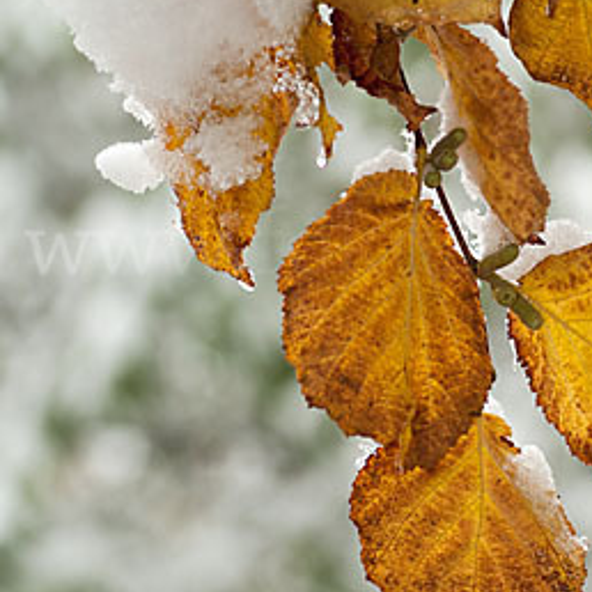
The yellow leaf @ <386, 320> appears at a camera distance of 46.7 centimeters.
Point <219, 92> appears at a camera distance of 45.0 centimeters.
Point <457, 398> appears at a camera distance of 46.4 centimeters.
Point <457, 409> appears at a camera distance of 46.4 centimeters.
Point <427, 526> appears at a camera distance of 48.1 centimeters.
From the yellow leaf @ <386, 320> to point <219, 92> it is 6.4 centimeters.
